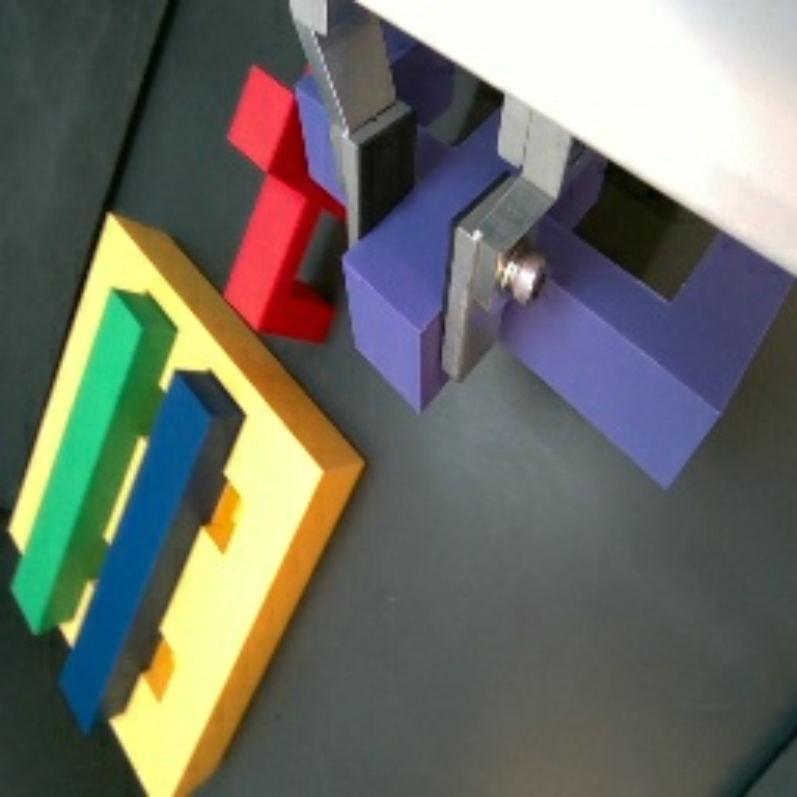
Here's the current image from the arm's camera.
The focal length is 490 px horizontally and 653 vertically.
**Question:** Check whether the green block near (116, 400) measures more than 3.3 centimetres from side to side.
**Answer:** Yes

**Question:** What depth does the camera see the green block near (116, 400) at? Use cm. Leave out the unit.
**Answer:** 31

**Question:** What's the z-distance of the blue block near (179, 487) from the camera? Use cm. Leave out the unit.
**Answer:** 29

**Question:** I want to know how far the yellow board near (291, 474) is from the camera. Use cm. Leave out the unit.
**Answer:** 29

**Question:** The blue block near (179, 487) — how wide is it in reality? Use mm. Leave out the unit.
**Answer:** 44

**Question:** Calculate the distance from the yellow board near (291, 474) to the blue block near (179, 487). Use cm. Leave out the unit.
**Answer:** 7

